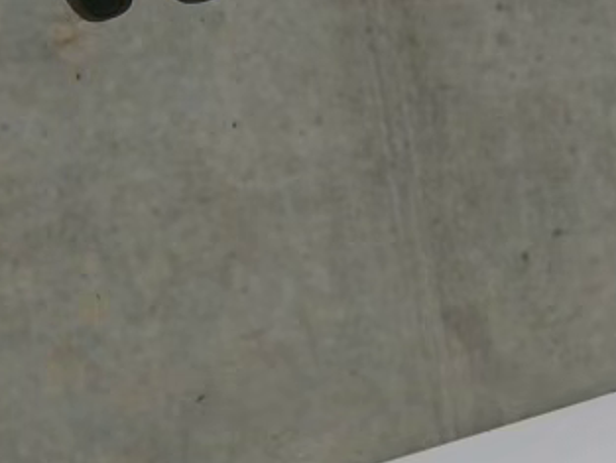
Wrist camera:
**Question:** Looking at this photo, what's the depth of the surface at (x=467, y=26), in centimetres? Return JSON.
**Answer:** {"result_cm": 67.1}

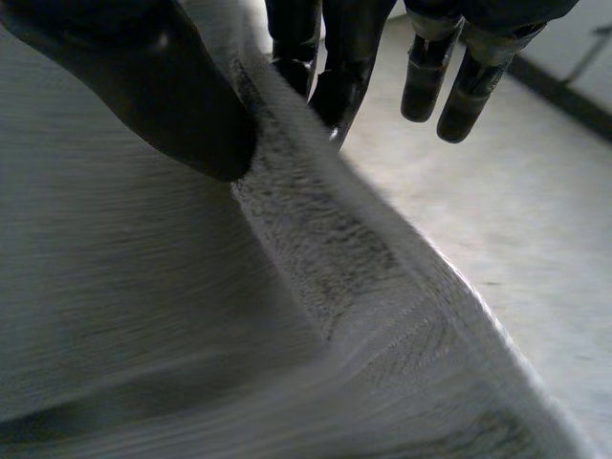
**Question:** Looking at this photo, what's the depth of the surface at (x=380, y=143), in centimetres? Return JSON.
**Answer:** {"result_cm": 93.9}

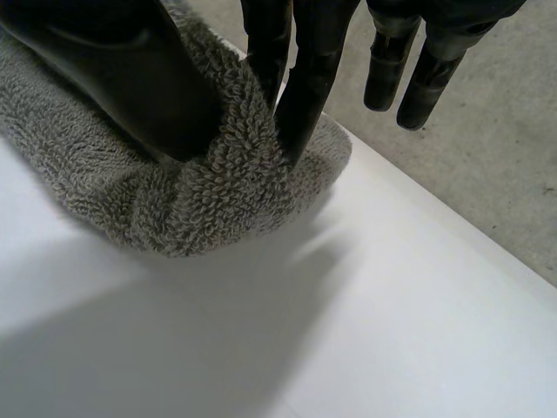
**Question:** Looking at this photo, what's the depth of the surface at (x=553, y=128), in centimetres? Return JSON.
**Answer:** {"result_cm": 49.2}

